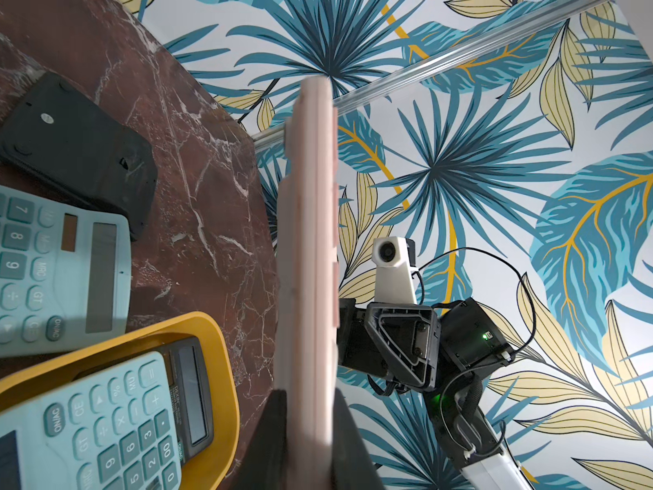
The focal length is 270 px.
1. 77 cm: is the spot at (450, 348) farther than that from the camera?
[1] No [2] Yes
1
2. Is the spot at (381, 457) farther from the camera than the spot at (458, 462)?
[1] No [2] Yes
2
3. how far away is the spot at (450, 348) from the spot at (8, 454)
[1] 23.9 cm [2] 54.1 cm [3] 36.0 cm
3
